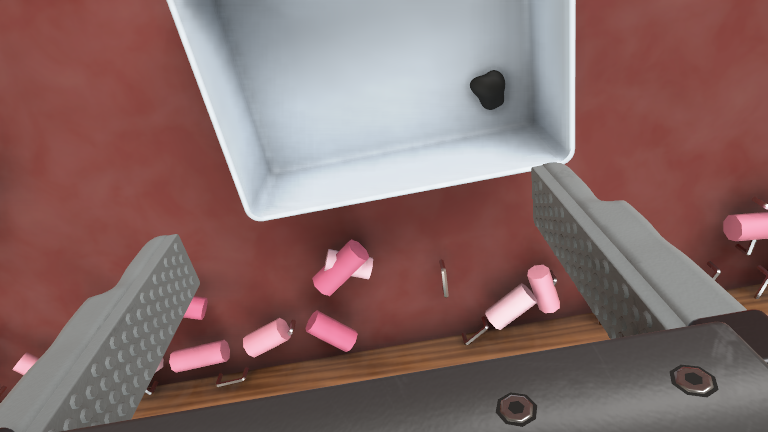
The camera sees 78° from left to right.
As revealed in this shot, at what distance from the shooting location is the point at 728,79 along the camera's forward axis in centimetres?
36.9

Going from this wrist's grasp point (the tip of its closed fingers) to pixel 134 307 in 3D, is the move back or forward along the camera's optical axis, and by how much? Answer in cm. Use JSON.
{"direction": "back", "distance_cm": 3.2}

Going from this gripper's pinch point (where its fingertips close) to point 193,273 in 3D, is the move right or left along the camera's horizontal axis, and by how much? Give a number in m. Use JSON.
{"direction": "left", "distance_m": 0.054}

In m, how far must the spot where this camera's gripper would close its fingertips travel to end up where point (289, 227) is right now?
0.274

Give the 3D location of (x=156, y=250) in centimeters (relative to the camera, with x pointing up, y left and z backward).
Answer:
(-1.0, 6.8, -14.2)

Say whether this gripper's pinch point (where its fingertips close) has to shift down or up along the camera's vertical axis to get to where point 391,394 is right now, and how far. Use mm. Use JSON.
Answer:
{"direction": "down", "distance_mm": 20}

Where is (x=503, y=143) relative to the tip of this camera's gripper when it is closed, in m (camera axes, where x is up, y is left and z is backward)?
(0.057, -0.097, -0.200)

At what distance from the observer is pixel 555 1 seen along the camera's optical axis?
11.18 inches

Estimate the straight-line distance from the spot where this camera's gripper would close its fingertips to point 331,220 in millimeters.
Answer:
265

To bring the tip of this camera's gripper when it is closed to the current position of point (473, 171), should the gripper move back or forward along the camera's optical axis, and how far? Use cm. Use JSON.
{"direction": "forward", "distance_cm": 16.8}

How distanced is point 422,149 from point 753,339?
309 millimetres

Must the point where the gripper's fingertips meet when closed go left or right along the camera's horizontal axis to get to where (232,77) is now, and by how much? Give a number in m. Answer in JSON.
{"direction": "left", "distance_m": 0.097}

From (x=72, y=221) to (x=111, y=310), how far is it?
351 millimetres

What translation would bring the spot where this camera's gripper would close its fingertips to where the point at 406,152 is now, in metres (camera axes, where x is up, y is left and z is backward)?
(0.053, -0.026, -0.221)

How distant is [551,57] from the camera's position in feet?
1.010

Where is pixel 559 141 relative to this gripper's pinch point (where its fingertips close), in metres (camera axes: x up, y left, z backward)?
(0.054, -0.127, -0.170)

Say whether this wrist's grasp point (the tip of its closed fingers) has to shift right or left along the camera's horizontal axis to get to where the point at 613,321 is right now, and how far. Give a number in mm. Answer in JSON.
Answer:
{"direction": "right", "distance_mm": 57}

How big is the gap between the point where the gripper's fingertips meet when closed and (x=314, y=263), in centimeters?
29.1

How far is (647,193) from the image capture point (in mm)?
414

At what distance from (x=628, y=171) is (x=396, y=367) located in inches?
10.67
